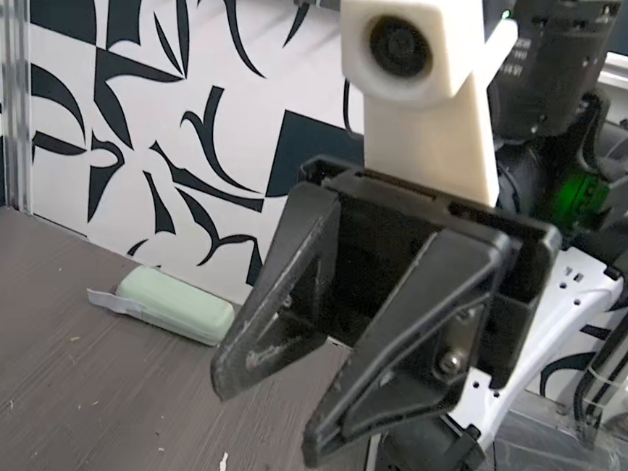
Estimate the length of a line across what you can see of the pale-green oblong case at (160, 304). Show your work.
Physical span ≈ 7.7 cm
Edges: (153, 325), (171, 275)
Apparent span = √((171 − 153)² + (325 − 275)²) = 53 px
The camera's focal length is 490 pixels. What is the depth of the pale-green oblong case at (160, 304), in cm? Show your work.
Depth = focal length × physical span / apparent span = 490 × 7.7 / 53 = 71.2 cm
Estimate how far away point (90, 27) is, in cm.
77.5
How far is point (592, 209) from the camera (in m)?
0.255
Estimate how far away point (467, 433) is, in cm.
43.3
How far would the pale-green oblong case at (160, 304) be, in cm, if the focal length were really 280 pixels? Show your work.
Depth = focal length × physical span / apparent span = 280 × 7.7 / 53 = 40.7 cm
